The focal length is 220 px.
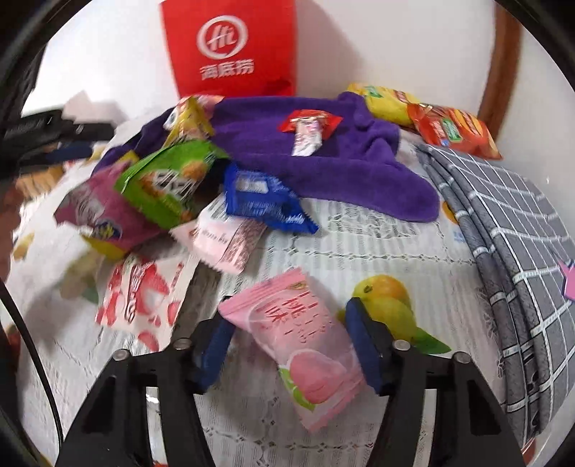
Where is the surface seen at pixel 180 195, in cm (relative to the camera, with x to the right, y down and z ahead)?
(-7.2, -3.1, 12.8)

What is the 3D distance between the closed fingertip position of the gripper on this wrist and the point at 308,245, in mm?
43

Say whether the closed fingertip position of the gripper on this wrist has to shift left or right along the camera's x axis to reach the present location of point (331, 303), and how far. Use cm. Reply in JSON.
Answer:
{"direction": "right", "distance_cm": 2.2}

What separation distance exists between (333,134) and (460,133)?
211 mm

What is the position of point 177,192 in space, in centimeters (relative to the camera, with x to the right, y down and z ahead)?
(-7.3, -3.3, 12.5)

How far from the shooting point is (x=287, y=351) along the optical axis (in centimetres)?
9.2

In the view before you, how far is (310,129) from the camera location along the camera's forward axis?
0.195 metres

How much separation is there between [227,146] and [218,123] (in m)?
0.093

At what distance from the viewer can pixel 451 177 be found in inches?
6.83

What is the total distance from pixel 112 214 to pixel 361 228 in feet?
0.584

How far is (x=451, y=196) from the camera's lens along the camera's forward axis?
17.3cm

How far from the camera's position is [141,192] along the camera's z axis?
0.364ft

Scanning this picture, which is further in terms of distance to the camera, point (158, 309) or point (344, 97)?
point (344, 97)

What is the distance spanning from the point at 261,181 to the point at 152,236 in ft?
0.286

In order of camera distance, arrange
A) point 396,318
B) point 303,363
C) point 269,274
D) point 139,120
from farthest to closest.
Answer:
point 139,120 > point 269,274 > point 396,318 > point 303,363

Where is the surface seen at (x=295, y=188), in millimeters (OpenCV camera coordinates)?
(3, -45, 173)

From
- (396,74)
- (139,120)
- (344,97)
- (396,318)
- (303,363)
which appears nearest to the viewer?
(303,363)

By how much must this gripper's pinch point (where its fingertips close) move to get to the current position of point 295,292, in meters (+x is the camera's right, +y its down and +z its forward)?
(0.001, -0.012, -0.017)

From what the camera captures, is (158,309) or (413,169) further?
(413,169)

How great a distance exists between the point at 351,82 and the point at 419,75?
0.165 meters

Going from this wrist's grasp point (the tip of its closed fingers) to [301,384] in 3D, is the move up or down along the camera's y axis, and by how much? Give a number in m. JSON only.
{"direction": "down", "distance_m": 0.023}

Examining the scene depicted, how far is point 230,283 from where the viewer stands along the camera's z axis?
5.21 inches

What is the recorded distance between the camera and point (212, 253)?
129mm

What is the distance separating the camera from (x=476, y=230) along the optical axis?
0.467 feet

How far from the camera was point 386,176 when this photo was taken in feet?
0.492

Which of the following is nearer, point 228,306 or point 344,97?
point 228,306

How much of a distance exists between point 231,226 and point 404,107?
1.201 ft
